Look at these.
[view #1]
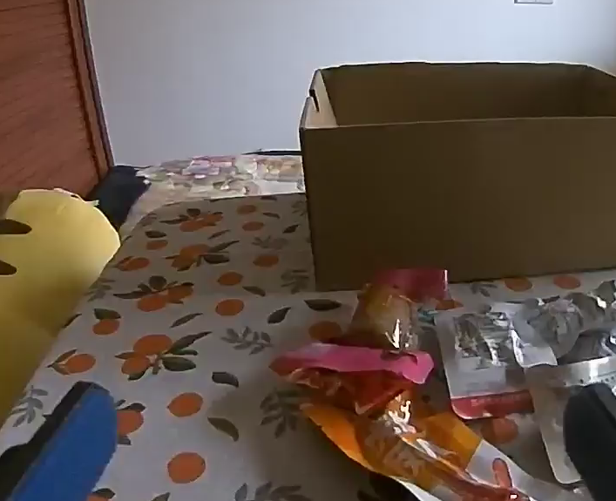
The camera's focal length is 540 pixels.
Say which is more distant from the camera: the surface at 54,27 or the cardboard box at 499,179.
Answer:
the surface at 54,27
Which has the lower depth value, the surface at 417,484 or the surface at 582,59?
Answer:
the surface at 417,484
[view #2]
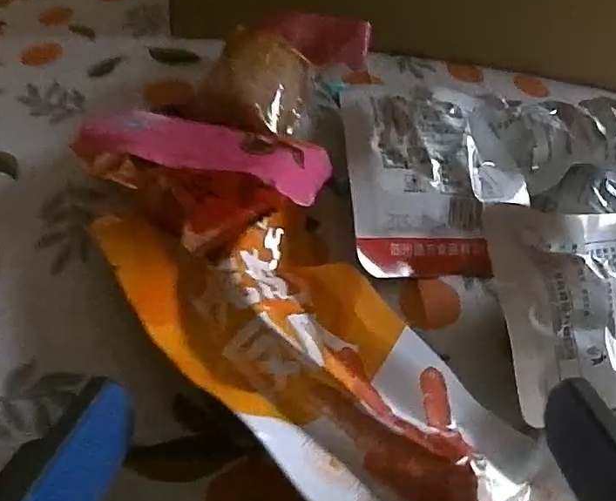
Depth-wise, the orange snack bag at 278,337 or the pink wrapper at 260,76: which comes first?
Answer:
the orange snack bag
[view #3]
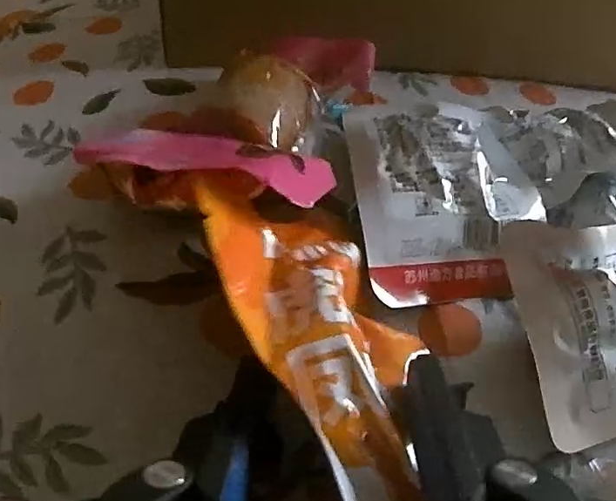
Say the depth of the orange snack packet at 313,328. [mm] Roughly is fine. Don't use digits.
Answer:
one hundred fourteen millimetres
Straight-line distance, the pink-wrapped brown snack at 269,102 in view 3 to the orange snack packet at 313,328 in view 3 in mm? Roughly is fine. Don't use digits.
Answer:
eighty-eight millimetres
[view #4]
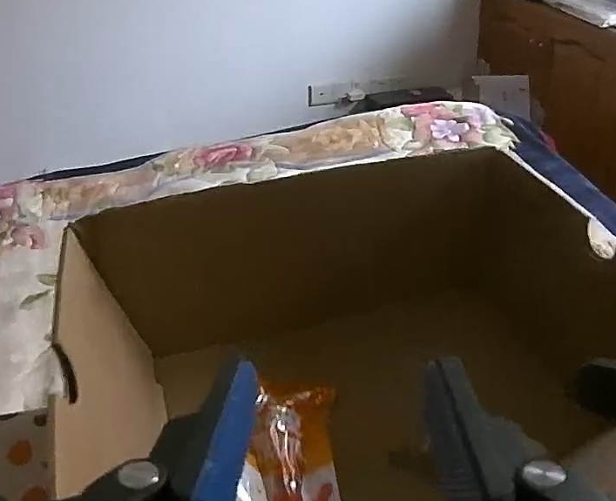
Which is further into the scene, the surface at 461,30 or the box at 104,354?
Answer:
the surface at 461,30
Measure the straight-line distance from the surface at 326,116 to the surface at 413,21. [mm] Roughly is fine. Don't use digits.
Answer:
five hundred twenty-nine millimetres
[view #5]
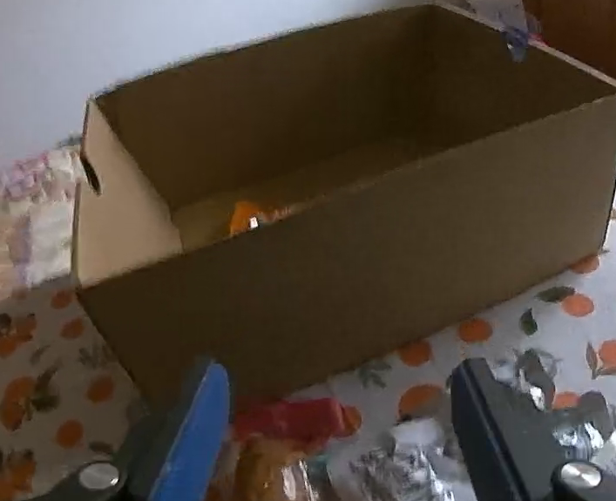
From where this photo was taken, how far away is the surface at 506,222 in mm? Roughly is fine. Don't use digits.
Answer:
two hundred seventy-six millimetres
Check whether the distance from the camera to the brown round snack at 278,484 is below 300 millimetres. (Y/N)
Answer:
Y
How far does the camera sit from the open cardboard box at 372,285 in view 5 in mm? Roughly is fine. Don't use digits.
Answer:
two hundred sixty-six millimetres
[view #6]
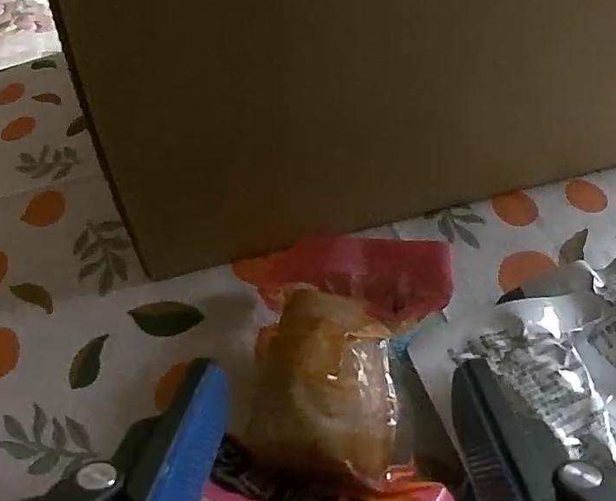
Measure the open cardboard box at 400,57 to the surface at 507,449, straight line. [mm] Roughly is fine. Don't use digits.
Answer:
one hundred six millimetres
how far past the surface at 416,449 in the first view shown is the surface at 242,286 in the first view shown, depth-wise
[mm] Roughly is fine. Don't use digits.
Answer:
one hundred eighty-four millimetres
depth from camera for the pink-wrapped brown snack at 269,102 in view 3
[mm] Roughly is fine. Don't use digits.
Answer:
one hundred seventy-two millimetres
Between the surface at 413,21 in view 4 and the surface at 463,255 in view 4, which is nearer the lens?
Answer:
the surface at 463,255 in view 4
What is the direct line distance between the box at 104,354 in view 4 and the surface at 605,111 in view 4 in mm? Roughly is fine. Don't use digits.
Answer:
one thousand seven hundred thirty-six millimetres
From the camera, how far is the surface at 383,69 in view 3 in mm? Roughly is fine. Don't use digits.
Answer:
two hundred forty-eight millimetres
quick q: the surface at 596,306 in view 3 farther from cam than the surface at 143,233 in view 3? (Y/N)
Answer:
N
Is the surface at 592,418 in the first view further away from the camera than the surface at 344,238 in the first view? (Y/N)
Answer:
N
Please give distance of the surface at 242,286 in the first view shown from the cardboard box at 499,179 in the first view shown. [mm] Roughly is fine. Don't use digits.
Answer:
two hundred five millimetres
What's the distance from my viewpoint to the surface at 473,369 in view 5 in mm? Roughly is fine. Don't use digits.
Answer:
one hundred eight millimetres
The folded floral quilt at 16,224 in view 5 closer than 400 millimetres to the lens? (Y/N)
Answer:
N
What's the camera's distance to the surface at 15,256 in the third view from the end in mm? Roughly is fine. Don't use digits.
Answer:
eight hundred ninety-four millimetres
